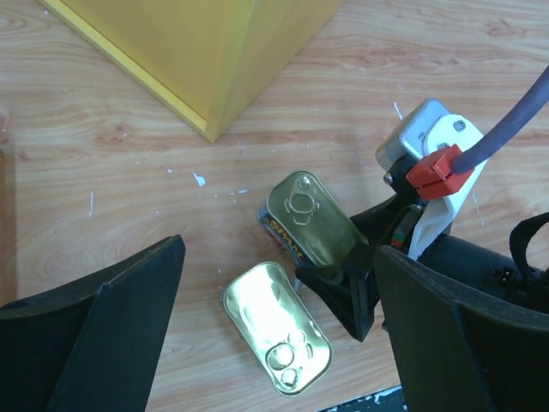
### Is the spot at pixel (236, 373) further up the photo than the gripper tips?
no

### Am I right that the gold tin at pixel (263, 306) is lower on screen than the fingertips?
yes

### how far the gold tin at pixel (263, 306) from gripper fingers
approximately 4.9 inches

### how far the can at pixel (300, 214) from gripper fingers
approximately 5.4 inches

